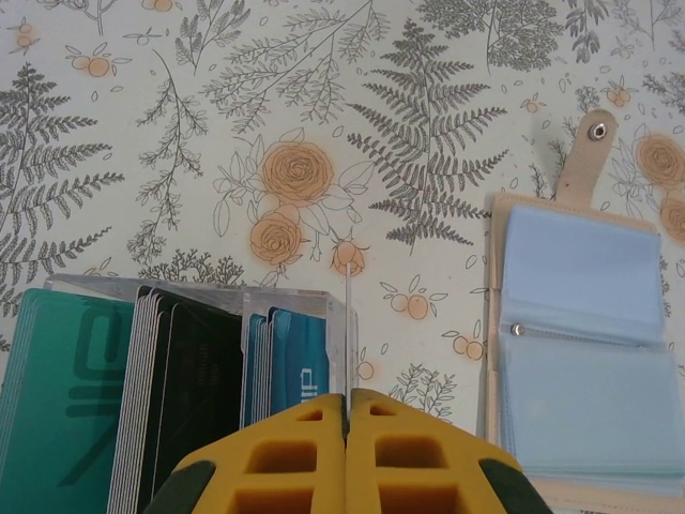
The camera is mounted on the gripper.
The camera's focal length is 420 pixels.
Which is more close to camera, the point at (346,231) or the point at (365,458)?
the point at (365,458)
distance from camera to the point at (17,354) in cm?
about 12.9 centimeters
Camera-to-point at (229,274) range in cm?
about 21.4 centimeters
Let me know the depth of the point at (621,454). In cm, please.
about 20.8 centimeters
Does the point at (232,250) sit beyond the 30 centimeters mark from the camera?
no
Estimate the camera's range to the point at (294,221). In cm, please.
about 22.7 centimeters
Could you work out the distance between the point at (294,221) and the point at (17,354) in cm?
about 13.4 centimeters
